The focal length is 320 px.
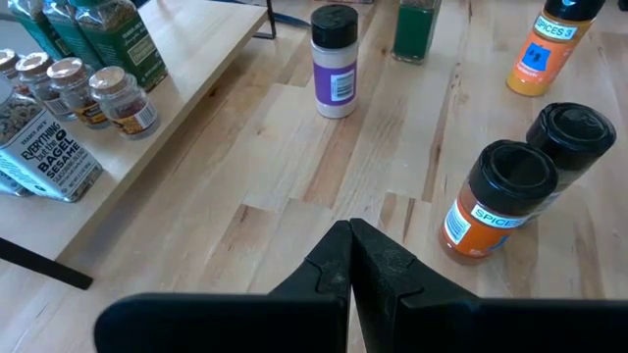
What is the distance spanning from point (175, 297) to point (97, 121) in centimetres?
35.4

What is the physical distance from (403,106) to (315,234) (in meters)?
0.196

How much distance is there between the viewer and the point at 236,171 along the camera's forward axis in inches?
13.30

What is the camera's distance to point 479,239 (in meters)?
0.230

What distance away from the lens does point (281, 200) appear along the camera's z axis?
313 millimetres

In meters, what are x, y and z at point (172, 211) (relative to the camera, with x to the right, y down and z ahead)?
(-0.142, 0.032, 0.313)

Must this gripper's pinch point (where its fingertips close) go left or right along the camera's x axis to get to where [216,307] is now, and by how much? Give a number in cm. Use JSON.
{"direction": "left", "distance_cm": 2.1}

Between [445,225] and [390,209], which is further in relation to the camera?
[390,209]

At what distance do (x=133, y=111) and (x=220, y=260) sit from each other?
0.521 ft

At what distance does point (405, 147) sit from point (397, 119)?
4.4 cm

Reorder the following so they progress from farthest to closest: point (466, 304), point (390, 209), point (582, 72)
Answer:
point (582, 72), point (390, 209), point (466, 304)

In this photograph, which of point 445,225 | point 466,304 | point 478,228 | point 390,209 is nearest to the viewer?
point 466,304

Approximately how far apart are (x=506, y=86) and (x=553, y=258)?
0.733ft

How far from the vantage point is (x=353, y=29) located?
296 millimetres

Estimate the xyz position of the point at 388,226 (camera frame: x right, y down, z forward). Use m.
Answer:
(0.066, 0.043, 0.290)

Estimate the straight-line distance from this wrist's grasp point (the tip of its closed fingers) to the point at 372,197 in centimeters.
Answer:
20.3

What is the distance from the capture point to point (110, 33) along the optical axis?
0.978ft

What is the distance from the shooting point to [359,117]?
0.373 meters

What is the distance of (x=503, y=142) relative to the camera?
0.657 feet

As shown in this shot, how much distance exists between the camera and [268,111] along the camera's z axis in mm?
389

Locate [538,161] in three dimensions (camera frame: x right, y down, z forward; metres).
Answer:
(0.134, -0.011, 0.190)

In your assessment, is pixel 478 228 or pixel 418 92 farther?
pixel 418 92

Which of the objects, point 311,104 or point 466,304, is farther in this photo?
point 311,104

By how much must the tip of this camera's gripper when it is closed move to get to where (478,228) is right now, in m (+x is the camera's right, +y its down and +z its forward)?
(0.103, 0.016, 0.110)

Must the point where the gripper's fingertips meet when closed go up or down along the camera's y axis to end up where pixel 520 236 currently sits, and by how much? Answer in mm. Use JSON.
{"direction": "down", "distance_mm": 31}

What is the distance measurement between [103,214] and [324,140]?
222 mm

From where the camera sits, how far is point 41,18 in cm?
31.6
